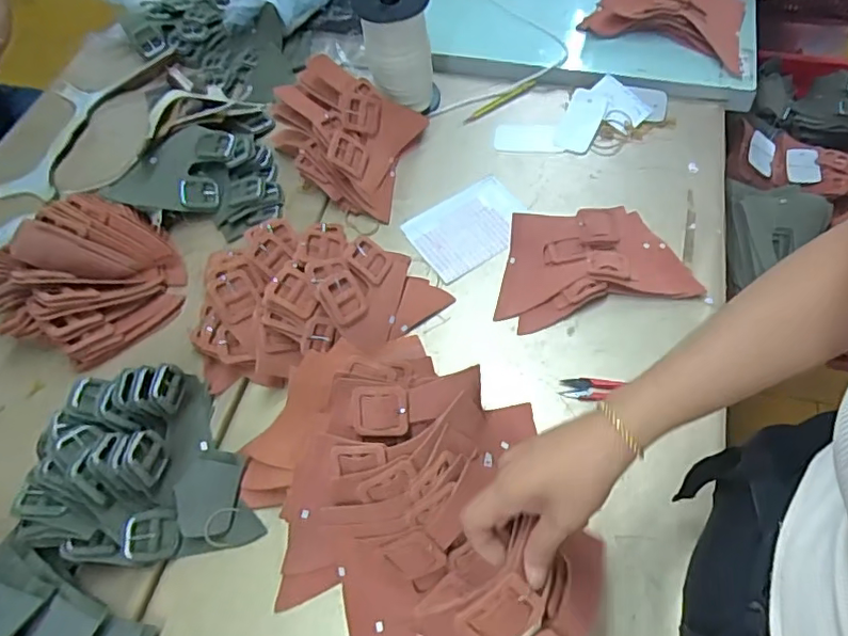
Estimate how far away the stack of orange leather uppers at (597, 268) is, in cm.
72.8
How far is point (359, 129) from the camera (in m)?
0.740
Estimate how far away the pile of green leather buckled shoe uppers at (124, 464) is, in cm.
57.7
